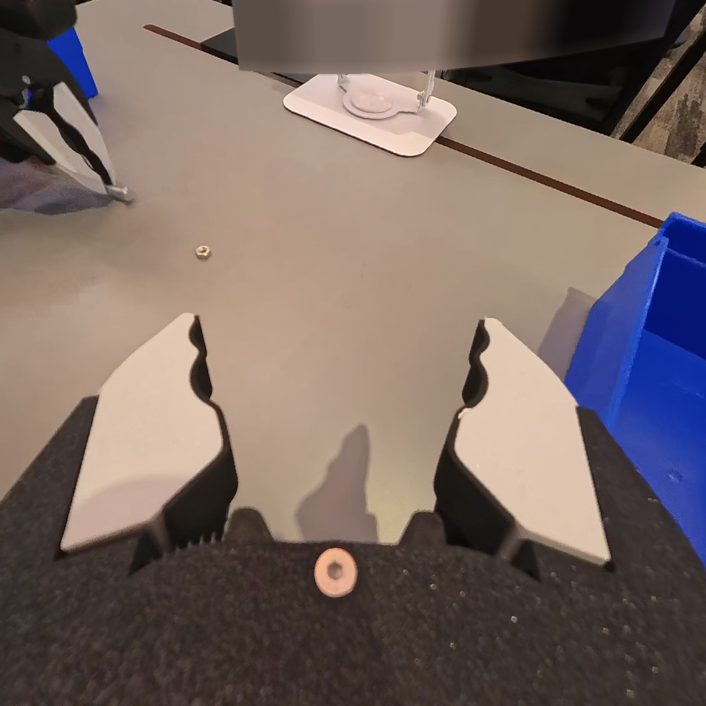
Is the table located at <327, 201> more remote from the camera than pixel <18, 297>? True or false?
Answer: true
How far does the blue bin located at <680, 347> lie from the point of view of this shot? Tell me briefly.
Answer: Close to 33.5 centimetres.
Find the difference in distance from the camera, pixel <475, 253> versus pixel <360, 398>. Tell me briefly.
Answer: Approximately 9.0 centimetres.
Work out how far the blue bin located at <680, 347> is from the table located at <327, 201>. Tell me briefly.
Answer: ~38.2 centimetres
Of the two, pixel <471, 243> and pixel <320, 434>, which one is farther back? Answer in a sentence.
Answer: The more distant is pixel <471, 243>.
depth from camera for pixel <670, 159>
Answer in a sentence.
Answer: I'd estimate 49.5 centimetres.
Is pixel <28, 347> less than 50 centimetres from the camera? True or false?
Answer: true
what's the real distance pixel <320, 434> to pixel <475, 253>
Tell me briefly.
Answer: Just about 25.5 centimetres.
